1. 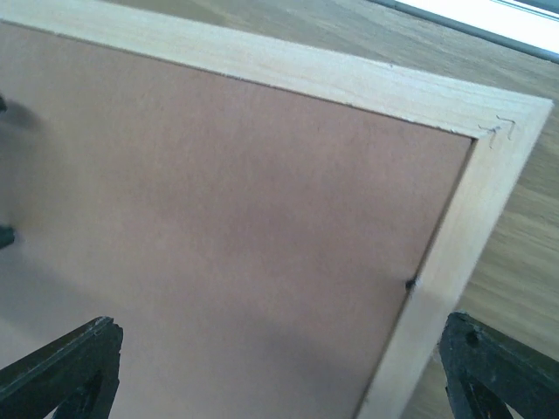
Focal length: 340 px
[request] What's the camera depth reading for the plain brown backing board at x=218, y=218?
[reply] 18.8 centimeters.
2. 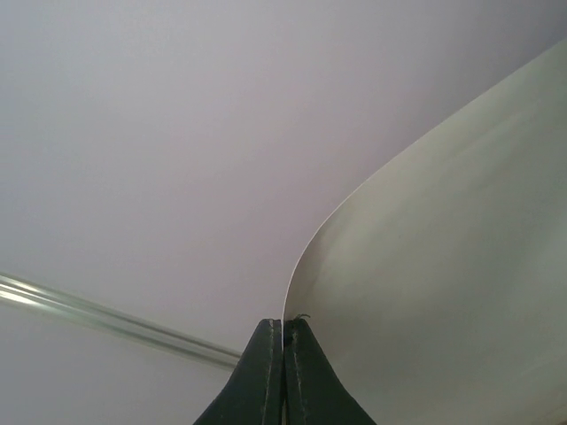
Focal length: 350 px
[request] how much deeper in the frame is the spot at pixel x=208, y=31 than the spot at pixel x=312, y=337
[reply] 40.3 centimeters.
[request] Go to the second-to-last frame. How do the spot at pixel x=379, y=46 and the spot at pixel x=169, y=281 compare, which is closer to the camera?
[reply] The spot at pixel x=379, y=46.
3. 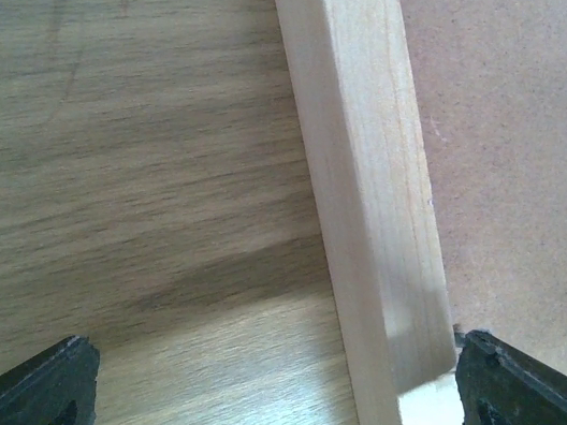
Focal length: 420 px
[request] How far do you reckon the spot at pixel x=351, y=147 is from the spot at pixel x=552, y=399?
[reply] 5.3 centimeters.
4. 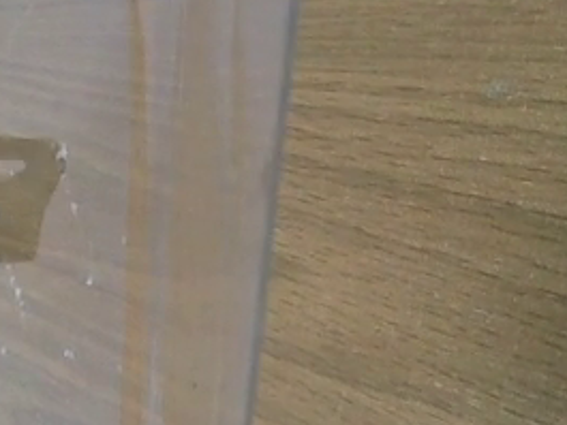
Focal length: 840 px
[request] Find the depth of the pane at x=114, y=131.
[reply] 21.0 centimeters.
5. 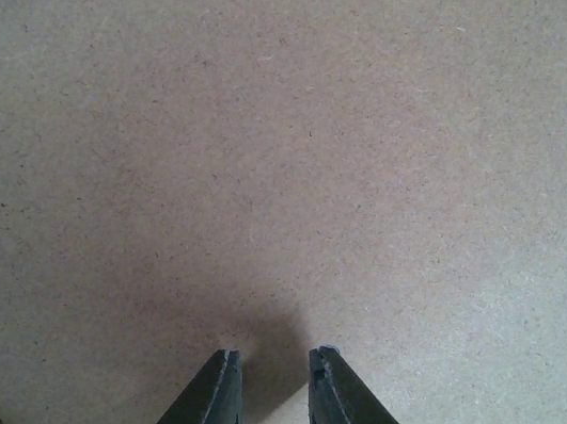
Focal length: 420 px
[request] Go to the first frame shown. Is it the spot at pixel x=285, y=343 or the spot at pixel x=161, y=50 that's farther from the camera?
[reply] The spot at pixel x=285, y=343.
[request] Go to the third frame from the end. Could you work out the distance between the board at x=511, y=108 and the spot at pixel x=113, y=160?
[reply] 11.0 centimeters.
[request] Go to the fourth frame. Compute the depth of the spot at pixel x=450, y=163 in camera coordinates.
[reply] 13.7 centimeters.
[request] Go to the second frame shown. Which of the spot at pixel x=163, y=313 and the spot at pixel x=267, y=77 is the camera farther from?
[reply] The spot at pixel x=163, y=313.
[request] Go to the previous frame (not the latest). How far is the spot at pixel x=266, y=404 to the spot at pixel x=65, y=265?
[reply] 8.7 centimeters.
